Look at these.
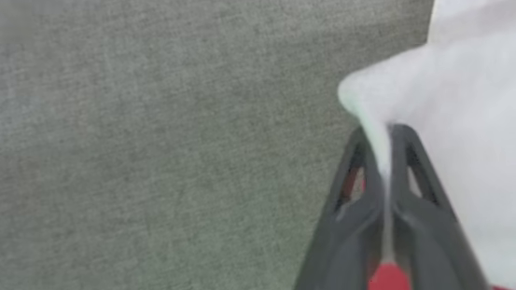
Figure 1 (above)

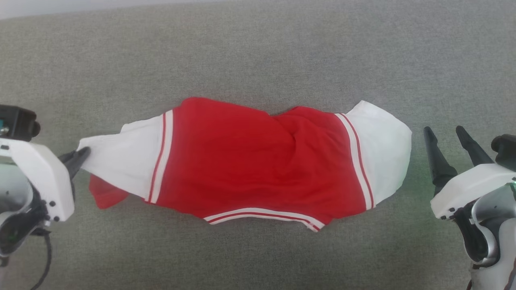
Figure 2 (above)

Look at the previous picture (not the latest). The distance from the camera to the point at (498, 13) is 134 millimeters.
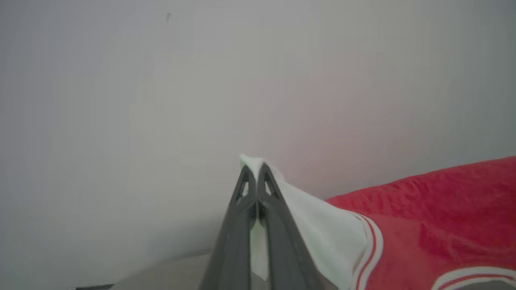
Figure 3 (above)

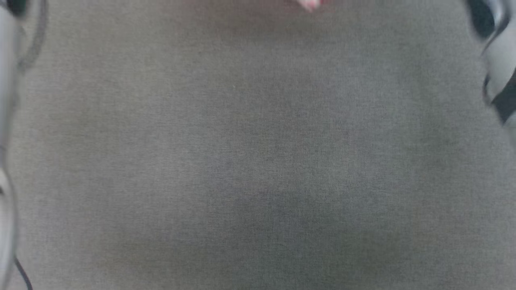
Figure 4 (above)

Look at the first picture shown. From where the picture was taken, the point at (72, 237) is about 183 millimeters away.
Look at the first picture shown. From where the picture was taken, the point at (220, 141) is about 174 millimeters away.
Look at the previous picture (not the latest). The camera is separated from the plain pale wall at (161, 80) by 320 millimeters.
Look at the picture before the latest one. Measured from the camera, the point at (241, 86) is 328 millimeters away.
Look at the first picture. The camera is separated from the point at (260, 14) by 174 millimeters.
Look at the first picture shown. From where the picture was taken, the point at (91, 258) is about 181 millimeters away.
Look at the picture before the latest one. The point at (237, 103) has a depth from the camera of 345 millimeters.
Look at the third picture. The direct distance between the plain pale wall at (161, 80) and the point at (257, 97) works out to 160 millimeters.
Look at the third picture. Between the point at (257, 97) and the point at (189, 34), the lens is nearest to the point at (189, 34).
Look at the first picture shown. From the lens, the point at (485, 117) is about 125 millimeters away.
